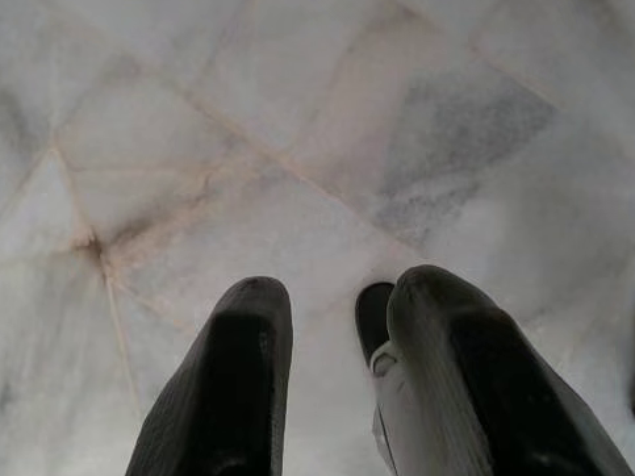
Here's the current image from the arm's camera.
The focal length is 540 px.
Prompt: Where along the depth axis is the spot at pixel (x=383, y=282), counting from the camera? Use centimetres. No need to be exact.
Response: 66 centimetres.

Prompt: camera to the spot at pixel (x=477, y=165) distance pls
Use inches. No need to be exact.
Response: 26 inches.

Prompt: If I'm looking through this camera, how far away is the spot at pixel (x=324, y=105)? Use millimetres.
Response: 677 millimetres.

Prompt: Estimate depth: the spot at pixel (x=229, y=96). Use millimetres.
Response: 680 millimetres.

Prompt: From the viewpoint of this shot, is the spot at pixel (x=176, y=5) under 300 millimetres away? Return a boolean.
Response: False

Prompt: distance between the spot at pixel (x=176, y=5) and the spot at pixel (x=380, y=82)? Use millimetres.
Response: 281 millimetres.

